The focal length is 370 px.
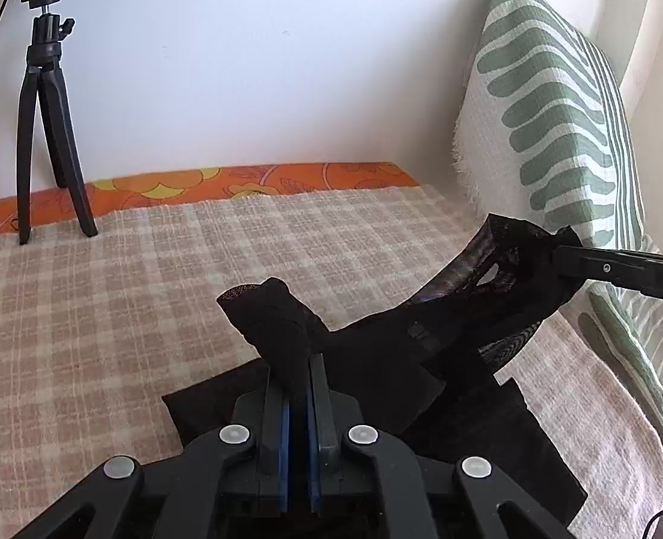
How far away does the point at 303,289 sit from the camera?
1.022ft

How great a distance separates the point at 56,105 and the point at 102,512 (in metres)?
0.304

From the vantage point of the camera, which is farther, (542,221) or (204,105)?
(542,221)

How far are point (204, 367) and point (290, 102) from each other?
1.119 ft

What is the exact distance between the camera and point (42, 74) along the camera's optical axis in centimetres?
19.5

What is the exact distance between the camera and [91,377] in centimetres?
19.5

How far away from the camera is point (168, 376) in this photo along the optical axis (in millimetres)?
216

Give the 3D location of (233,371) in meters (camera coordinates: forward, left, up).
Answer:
(0.227, 0.063, -0.066)

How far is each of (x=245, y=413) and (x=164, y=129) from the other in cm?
37.6

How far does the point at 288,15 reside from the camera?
1.112ft

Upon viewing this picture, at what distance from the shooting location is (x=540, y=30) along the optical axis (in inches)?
15.43

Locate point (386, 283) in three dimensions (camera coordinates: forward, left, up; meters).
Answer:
(0.348, -0.052, -0.013)

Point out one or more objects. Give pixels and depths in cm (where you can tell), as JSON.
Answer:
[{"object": "checked bed cover", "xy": [45, 305], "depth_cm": 21.8}, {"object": "black tripod", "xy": [51, 101], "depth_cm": 21.2}, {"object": "small black mesh garment", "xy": [405, 335]}]

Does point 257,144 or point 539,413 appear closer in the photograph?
point 539,413

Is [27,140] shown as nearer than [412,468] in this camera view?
No

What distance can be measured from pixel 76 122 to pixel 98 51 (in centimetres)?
8.1

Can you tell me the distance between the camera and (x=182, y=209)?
34.6cm

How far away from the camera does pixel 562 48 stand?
0.416 metres
